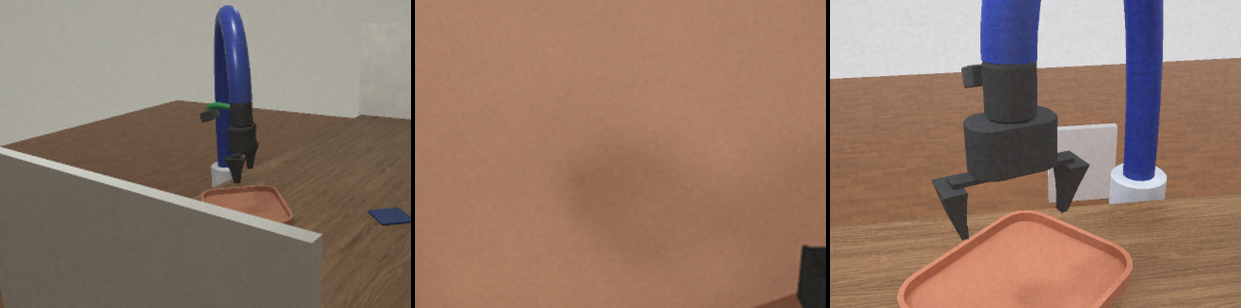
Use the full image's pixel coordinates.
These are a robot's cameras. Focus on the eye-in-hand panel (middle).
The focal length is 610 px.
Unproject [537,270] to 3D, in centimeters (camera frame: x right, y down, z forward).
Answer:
(-3.4, 4.7, 25.1)

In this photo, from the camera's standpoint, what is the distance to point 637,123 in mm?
228

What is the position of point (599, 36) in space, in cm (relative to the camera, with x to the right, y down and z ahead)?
(-0.8, -4.2, 21.7)

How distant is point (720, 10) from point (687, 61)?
0.071 feet

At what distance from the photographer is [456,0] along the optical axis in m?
0.21

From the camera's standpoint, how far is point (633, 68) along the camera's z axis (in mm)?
221

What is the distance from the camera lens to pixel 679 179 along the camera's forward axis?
9.28 inches

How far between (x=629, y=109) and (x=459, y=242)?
3.47 inches

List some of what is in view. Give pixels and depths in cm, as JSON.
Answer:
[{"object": "tray", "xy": [616, 100], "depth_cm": 22.5}]

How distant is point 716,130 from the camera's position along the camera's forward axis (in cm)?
22.8

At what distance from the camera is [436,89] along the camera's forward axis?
225 mm

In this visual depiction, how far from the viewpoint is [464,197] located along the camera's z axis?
24.1 cm

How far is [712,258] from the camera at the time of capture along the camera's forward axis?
0.812ft
